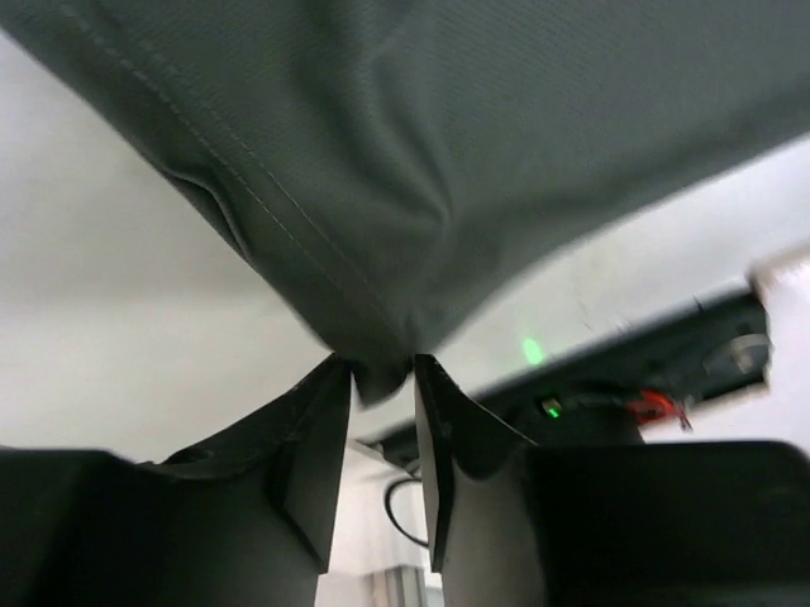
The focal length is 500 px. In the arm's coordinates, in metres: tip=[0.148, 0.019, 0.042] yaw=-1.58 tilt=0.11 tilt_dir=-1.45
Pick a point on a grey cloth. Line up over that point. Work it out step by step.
Grey cloth: at (380, 152)
Where the gripper would land: (379, 365)
Gap right in the picture ≈ 0.004 m
Gap up in the picture ≈ 0.055 m
Picture right, in the arm's axes = (cos(yaw), sin(yaw)) = (cos(-1.58), sin(-1.58)) = (-0.009, -1.000)
Picture up, in the arm's axes = (-sin(yaw), cos(yaw)) = (1.000, -0.009)
Move = gap right · picture right + gap up · picture up = 0.004 · (-0.009, -1.000) + 0.055 · (1.000, -0.009) = (0.055, -0.004) m
Goal = tip + move = (0.148, 0.019) + (0.055, -0.004) = (0.203, 0.015) m
Length of the move = √(0.055² + (-0.004)²) = 0.055 m
Lined up before moving (within 0.02 m)? 0.055 ≥ 0.02, so no
